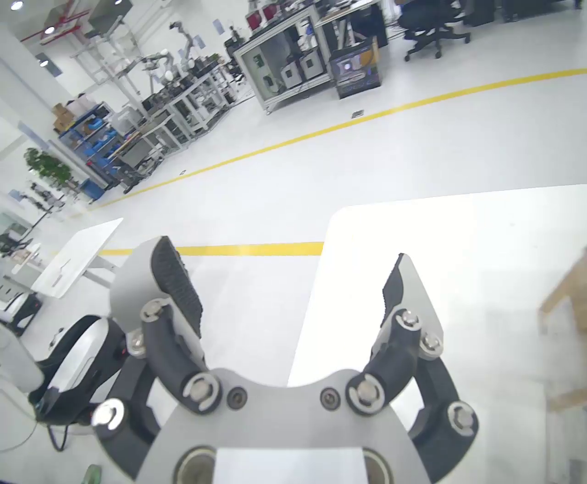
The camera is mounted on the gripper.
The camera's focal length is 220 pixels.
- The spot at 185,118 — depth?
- Roughly 13 feet.
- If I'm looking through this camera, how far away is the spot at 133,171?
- Roughly 13 feet.
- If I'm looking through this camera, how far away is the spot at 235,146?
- Roughly 10 feet.
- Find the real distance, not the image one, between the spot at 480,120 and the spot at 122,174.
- Roughly 17 feet.
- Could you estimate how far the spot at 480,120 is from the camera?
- Roughly 4 feet.
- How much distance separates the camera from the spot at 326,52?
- Roughly 8 feet.
